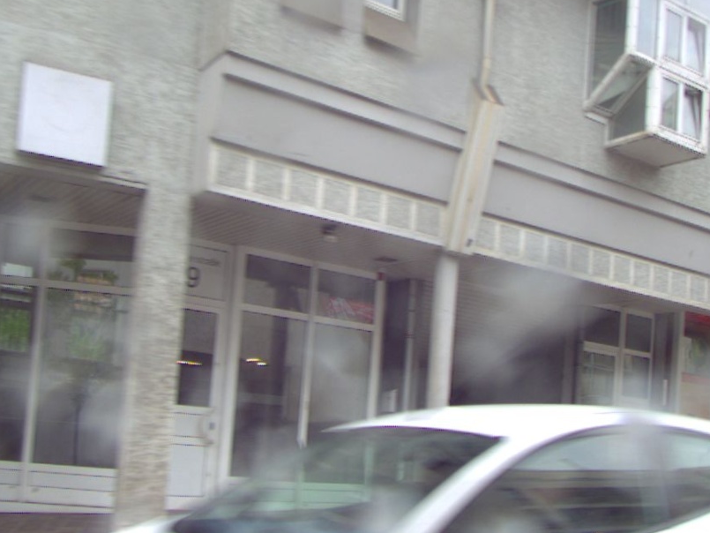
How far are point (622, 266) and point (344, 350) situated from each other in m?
4.13

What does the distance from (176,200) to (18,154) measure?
1537mm

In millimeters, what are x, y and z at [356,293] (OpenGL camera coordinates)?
(8, -379, -12402)

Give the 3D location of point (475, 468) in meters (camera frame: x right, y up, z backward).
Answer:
(0.60, -0.97, -4.32)

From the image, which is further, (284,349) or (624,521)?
(284,349)

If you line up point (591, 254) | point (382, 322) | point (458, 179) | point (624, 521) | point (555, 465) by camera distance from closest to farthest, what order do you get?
point (555, 465) < point (624, 521) < point (458, 179) < point (591, 254) < point (382, 322)

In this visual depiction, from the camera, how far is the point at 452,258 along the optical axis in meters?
11.0

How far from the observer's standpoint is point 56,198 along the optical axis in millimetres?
9471

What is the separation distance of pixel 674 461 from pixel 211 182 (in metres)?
5.83

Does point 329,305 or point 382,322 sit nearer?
point 382,322

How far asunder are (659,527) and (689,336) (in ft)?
44.2

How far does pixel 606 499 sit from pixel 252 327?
12.4m

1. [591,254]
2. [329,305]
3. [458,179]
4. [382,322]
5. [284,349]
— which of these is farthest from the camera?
[284,349]

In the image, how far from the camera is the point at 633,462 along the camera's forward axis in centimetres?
377

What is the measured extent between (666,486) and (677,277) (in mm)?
9744

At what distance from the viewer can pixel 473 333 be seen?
14670mm

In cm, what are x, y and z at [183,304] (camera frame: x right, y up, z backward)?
(-212, -44, -1055)

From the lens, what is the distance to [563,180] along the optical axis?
11267 millimetres

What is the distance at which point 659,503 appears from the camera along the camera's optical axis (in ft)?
12.4

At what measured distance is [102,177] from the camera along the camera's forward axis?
836cm

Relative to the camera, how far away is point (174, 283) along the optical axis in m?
8.55

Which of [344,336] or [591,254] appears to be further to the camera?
[344,336]

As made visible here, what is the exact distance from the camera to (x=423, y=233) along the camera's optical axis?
398 inches
